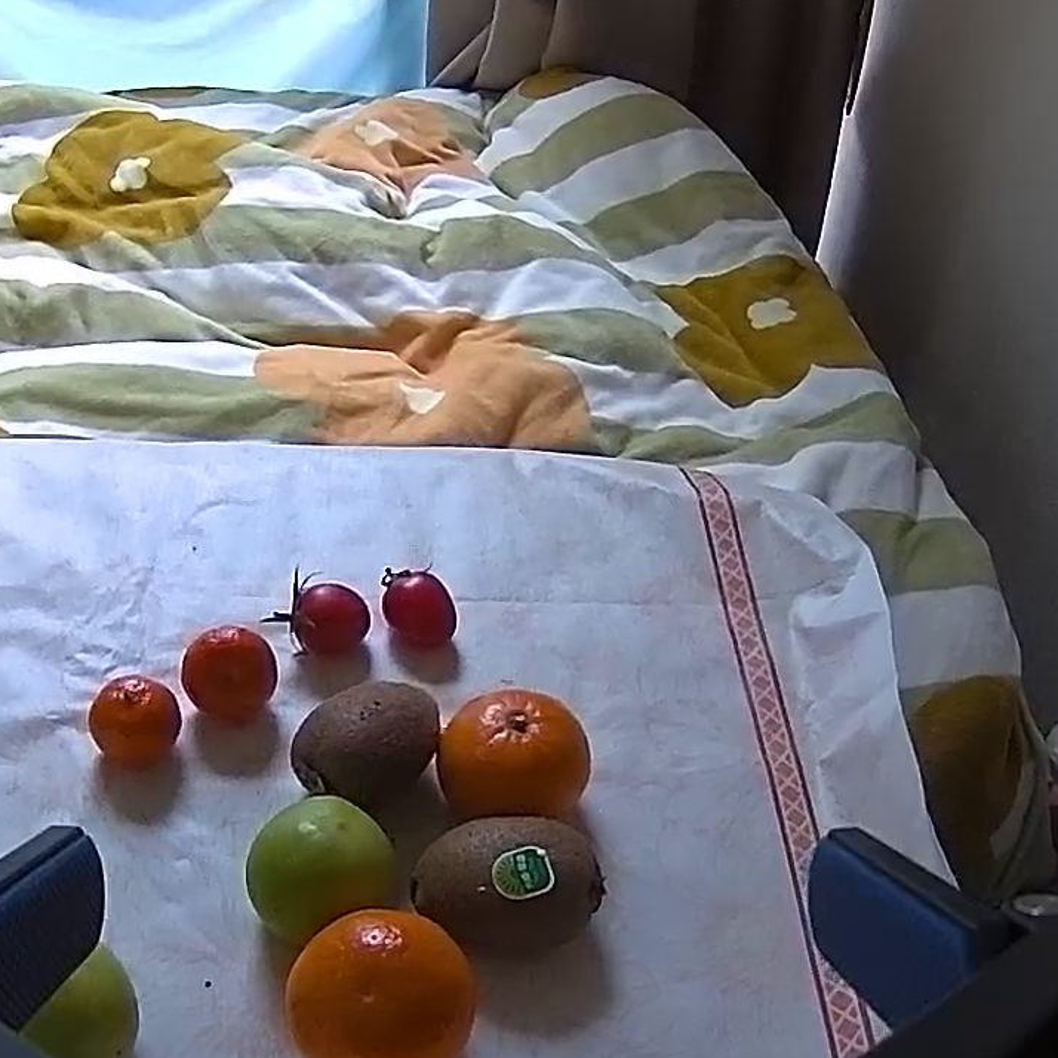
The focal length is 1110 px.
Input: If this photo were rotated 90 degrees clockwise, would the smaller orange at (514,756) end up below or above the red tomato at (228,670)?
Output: below
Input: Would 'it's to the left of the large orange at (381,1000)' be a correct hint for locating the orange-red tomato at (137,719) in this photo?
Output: yes
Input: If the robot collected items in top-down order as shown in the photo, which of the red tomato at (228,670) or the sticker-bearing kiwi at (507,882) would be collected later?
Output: the sticker-bearing kiwi
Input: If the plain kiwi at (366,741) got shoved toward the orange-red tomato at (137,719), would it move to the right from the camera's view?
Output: no
